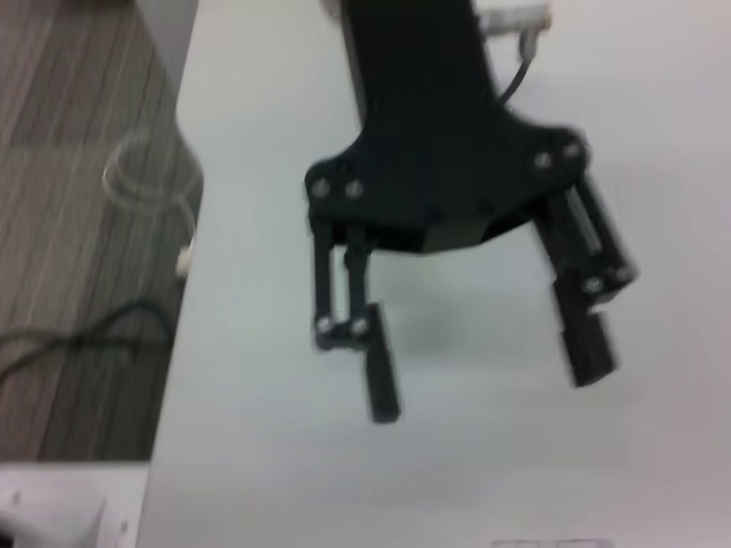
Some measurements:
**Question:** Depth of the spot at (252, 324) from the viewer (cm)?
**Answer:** 32.8 cm

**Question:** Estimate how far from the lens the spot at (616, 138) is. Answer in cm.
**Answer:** 36.6 cm

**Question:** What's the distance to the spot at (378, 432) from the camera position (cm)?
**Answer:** 29.5 cm

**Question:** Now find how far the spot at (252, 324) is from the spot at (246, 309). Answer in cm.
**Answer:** 0.9 cm

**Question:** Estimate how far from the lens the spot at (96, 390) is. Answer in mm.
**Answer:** 1173 mm

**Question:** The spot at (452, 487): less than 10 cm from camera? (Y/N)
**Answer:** N

